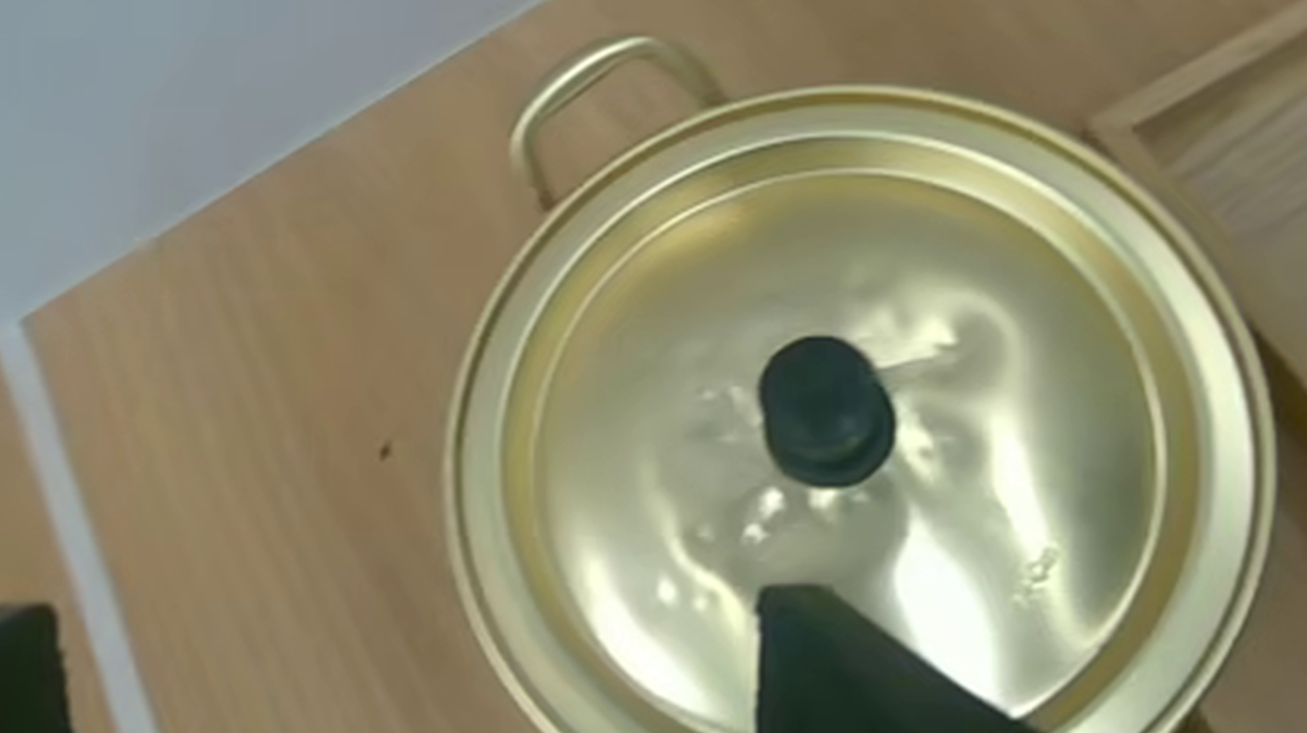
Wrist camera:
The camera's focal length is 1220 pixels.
- If this picture were projected onto a translucent screen, which side would the pot at 1043,472 be on for someone watching from behind it: right or left?
- left
- If an object sitting exactly at the photo's centre swapped places with the pot at 1043,472, which way would that object move, left or right?
- right
